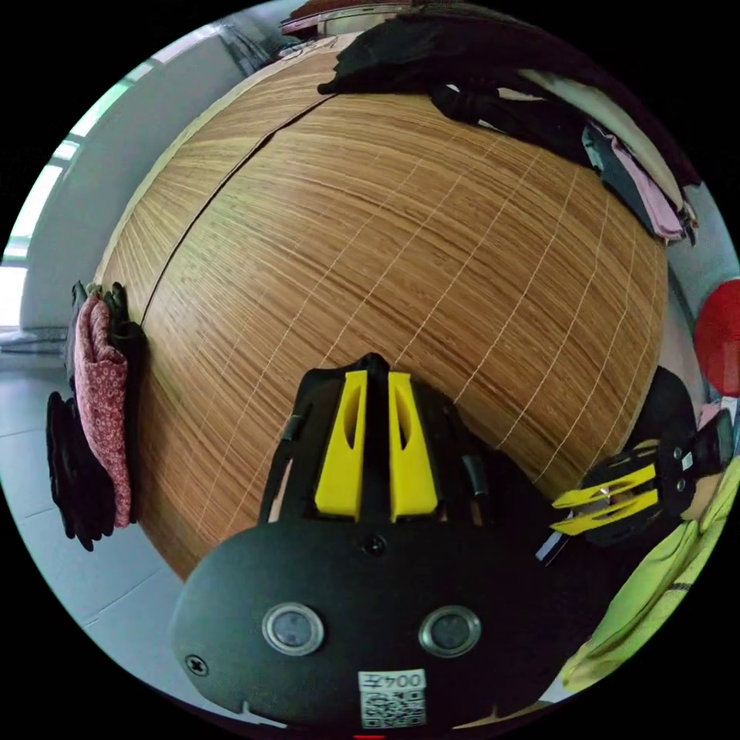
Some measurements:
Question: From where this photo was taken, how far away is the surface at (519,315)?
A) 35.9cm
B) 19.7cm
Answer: B

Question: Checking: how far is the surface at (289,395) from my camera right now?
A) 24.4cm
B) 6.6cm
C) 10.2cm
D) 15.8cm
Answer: A

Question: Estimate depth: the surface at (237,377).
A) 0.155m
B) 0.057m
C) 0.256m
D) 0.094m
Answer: C

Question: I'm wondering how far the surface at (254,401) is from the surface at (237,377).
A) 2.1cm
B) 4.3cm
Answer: B

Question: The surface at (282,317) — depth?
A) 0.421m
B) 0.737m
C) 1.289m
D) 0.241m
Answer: D

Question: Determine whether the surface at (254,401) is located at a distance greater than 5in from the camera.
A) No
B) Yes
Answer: B

